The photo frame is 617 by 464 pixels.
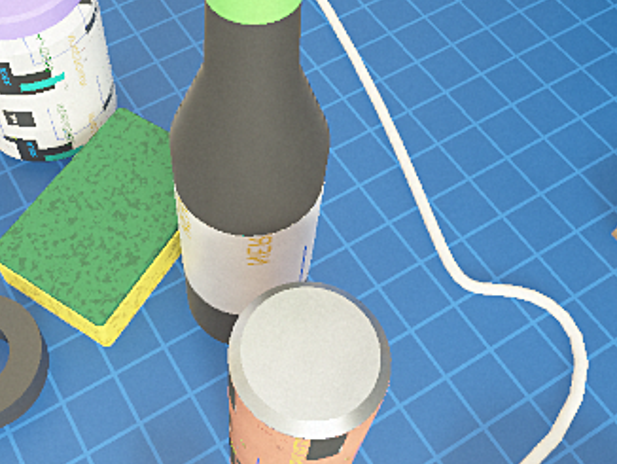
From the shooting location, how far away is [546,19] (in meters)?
0.529

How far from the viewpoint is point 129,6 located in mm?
511

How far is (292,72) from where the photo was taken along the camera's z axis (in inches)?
10.11

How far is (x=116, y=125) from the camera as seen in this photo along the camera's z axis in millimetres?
425

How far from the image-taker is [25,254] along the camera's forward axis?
1.264 feet

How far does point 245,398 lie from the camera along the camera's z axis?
0.857 ft

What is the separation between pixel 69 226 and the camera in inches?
15.53

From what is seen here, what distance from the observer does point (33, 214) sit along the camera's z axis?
0.396m

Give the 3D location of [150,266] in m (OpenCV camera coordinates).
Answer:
(-0.078, 0.017, 0.396)

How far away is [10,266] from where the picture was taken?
15.05 inches
